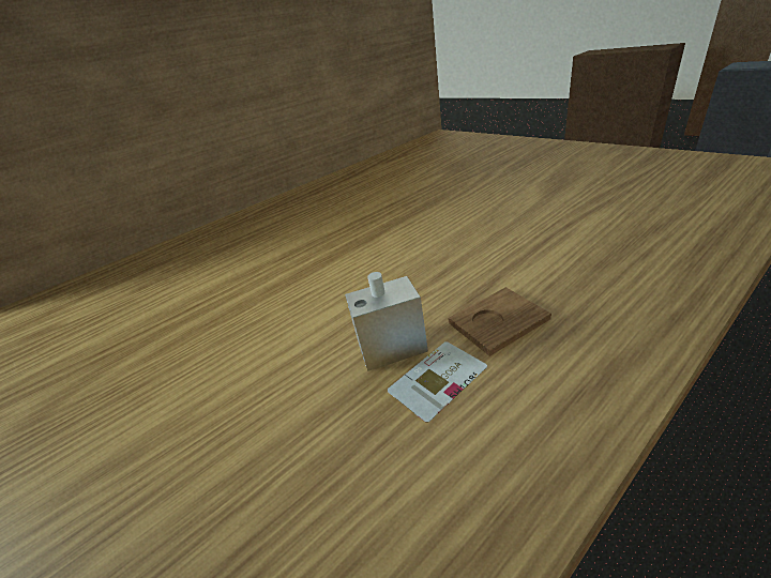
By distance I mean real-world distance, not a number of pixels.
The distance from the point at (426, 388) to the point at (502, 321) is 5 inches.
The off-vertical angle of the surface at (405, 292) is 90 degrees.
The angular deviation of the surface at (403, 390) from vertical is 90 degrees.
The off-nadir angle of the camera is 55 degrees.
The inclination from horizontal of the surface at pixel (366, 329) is 90 degrees.
